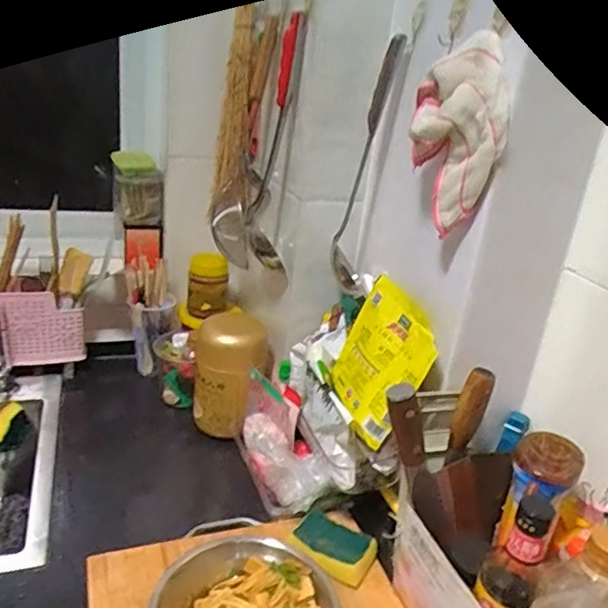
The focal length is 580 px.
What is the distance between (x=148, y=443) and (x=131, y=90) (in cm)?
63.1

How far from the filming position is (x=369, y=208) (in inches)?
33.94

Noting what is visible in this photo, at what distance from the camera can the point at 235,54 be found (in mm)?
963

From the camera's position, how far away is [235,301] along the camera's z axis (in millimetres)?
1076

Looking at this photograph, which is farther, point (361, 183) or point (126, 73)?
point (126, 73)

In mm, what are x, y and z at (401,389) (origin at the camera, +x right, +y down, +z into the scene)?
(98, 86, 584)

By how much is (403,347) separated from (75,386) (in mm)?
643

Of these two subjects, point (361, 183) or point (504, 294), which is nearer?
point (504, 294)

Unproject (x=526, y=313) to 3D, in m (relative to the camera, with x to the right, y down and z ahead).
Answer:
(0.265, 0.012, 0.693)

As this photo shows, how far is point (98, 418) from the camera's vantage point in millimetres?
1044

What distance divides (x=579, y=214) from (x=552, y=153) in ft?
0.267

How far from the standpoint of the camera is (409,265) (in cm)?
77.5

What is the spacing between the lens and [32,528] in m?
0.712

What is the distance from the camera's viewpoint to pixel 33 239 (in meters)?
1.003

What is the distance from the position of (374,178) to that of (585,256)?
308 millimetres

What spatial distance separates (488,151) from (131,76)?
2.372ft

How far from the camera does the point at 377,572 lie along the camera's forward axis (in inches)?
27.23

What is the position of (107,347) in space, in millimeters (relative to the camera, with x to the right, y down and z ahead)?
(-359, 80, 1067)

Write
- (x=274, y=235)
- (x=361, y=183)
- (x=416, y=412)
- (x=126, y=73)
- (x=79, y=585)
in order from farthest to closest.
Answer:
(x=126, y=73) → (x=274, y=235) → (x=361, y=183) → (x=79, y=585) → (x=416, y=412)

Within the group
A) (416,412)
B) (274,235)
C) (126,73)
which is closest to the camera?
(416,412)

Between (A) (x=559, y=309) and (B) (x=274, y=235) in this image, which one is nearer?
(A) (x=559, y=309)

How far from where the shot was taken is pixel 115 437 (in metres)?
1.021

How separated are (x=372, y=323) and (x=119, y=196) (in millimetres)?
538
